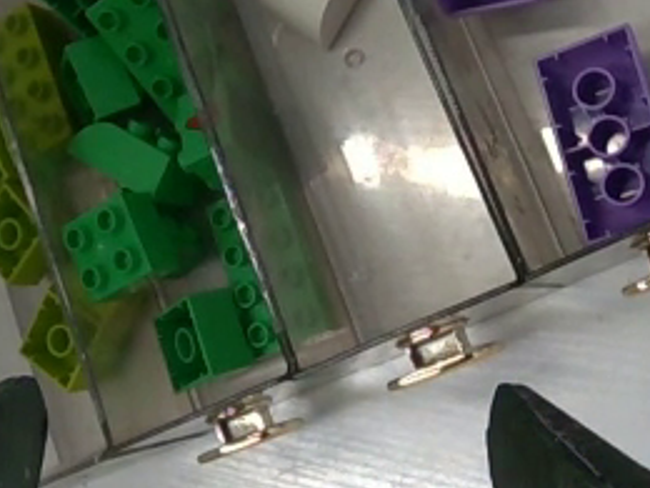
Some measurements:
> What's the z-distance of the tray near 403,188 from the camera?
around 0.37m
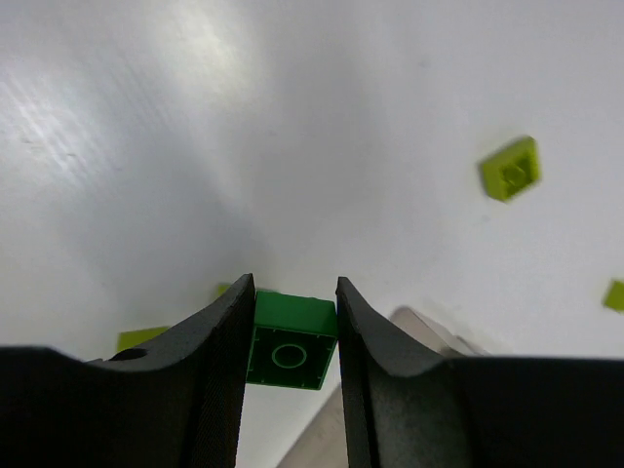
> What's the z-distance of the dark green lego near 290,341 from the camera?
around 0.14m
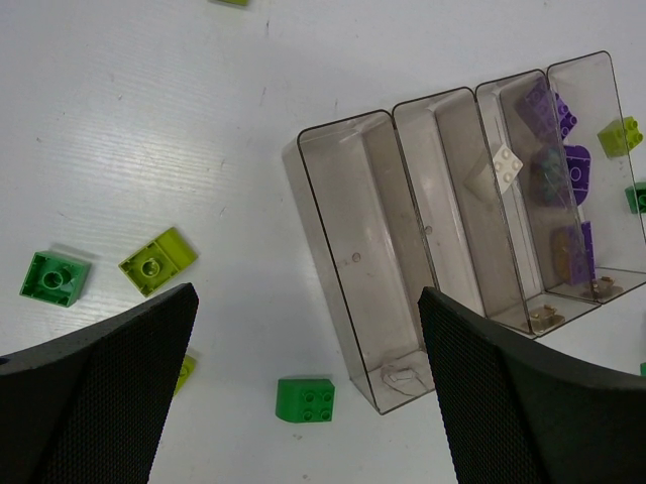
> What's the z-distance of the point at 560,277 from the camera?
around 0.40m
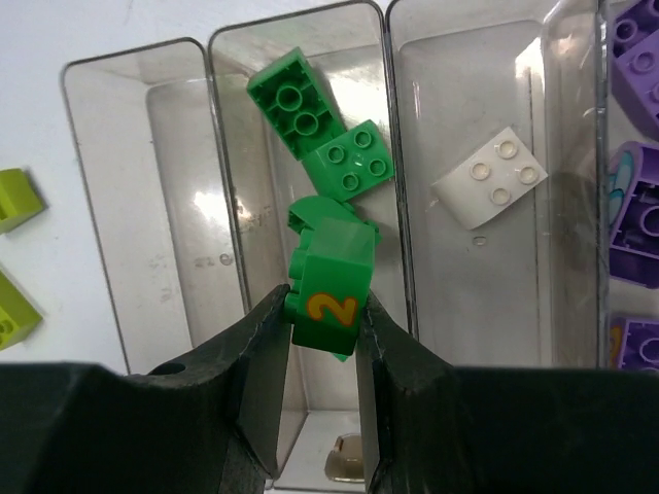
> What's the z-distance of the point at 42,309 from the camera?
around 0.30m
